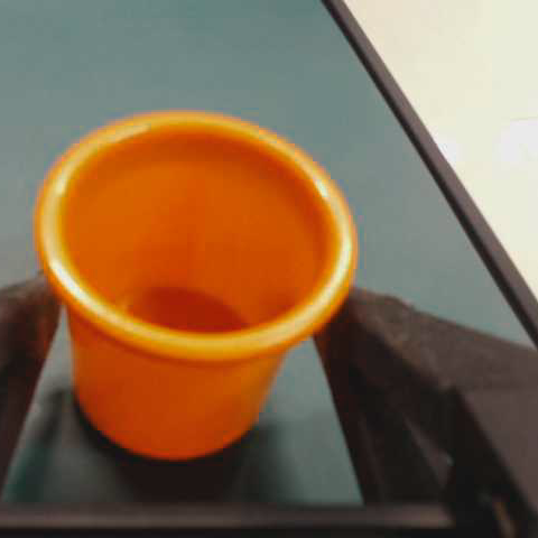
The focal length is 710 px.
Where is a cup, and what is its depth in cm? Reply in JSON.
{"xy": [193, 281], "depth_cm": 18.3}
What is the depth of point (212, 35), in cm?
27.2
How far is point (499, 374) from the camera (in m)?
0.097
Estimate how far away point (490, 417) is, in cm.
8.9
